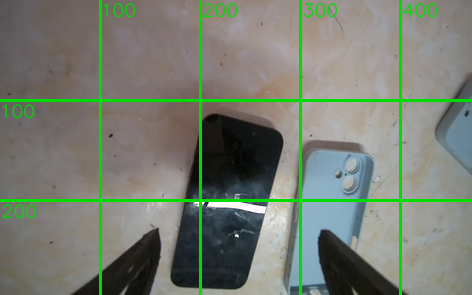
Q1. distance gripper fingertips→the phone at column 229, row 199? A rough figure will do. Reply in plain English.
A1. The gap is 53 millimeters.

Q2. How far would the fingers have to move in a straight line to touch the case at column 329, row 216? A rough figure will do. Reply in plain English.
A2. Around 126 millimeters to the case at column 329, row 216.

